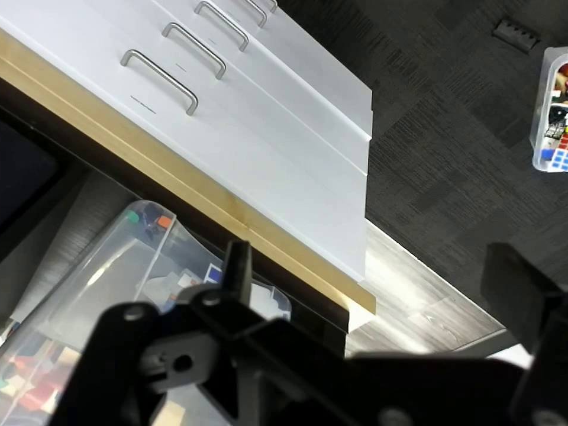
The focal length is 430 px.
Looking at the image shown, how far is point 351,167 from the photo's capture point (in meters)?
0.83

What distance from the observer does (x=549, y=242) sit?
1533 millimetres

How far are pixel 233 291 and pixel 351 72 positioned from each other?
114.4 centimetres

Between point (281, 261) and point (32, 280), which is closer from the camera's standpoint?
point (281, 261)

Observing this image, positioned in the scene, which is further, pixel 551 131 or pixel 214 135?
pixel 551 131

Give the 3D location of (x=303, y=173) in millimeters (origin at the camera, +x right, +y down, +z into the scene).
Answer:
(31, -64, 701)

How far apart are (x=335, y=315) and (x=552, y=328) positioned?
49.7cm

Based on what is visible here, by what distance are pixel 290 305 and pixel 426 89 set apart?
96.5cm

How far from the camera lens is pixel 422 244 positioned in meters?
1.63

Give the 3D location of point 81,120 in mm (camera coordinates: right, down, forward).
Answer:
(-223, -101, 480)

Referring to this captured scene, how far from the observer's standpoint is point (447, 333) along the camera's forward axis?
6.301 ft

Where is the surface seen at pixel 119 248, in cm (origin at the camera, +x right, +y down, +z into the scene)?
(-17.0, 3.7, 45.1)

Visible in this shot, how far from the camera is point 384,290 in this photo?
1.82 meters

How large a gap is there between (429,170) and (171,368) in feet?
4.70

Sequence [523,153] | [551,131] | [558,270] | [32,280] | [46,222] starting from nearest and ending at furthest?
[46,222] < [32,280] < [551,131] < [523,153] < [558,270]

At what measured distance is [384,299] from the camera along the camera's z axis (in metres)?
1.85

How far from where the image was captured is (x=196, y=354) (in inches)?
4.48

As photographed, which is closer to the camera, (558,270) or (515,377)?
(515,377)

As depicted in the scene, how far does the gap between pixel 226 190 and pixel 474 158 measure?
108.2 centimetres

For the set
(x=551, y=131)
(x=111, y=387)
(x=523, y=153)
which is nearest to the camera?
(x=111, y=387)

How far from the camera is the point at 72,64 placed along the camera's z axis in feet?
1.65

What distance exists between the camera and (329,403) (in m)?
0.07

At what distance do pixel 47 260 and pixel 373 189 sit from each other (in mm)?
1119
